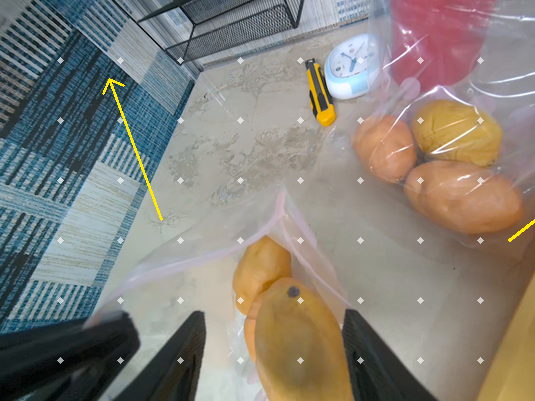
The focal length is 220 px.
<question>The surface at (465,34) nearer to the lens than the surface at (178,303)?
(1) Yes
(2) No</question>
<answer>1</answer>
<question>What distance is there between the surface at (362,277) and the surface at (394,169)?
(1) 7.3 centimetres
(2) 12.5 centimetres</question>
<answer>2</answer>
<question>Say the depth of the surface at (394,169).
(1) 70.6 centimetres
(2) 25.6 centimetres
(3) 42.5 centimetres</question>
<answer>2</answer>
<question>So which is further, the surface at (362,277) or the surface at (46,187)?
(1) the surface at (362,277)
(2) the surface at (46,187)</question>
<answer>2</answer>
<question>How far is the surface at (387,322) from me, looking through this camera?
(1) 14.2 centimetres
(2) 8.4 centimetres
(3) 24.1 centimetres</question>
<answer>3</answer>
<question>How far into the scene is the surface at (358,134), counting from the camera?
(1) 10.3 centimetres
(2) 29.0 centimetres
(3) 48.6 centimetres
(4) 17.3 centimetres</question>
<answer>2</answer>
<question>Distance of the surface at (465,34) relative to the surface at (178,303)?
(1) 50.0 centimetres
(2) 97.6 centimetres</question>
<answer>1</answer>
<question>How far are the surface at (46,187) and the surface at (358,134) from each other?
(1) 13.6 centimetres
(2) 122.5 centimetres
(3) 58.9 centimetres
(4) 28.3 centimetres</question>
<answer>3</answer>
